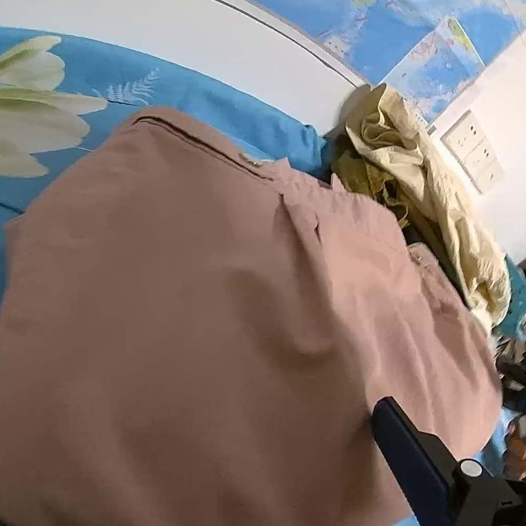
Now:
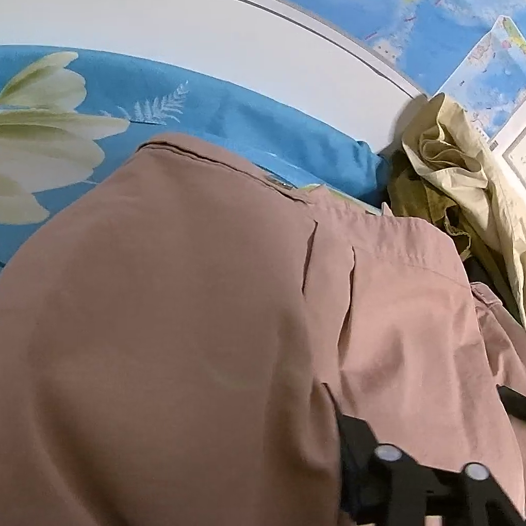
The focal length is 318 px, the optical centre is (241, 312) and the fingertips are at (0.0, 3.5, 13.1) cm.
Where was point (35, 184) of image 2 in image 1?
[32, 147]
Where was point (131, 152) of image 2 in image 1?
[119, 126]
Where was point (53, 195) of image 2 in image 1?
[49, 156]
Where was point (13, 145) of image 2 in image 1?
[7, 115]
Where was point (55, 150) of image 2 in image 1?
[47, 121]
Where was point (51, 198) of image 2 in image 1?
[48, 159]
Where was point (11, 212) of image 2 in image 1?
[13, 168]
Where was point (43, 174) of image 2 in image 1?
[38, 139]
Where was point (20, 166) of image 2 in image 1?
[17, 132]
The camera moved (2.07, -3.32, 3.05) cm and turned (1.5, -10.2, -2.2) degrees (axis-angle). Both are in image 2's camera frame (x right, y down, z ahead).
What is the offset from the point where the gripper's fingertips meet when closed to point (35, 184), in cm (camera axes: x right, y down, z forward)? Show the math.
Match in image 1: (32, 147)
Lens distortion: too large to triangulate
Estimated depth ≈ 15.4 cm
Right of the camera ≈ -12.7 cm
Down from the camera ≈ -7.9 cm
From the fingertips = (right, down, depth) − fingertips = (-12.7, -7.9, 15.4) − (0.0, 3.5, 13.1) = (-12.7, -11.4, 2.3) cm
Between the fingers? no
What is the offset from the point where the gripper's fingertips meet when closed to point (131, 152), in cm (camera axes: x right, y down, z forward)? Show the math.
Match in image 1: (119, 126)
Lens distortion: too large to triangulate
Estimated depth ≈ 20.5 cm
Right of the camera ≈ -8.2 cm
Down from the camera ≈ -11.9 cm
From the fingertips = (right, down, depth) − fingertips = (-8.2, -11.9, 20.5) − (0.0, 3.5, 13.1) = (-8.2, -15.4, 7.4) cm
Between the fingers? no
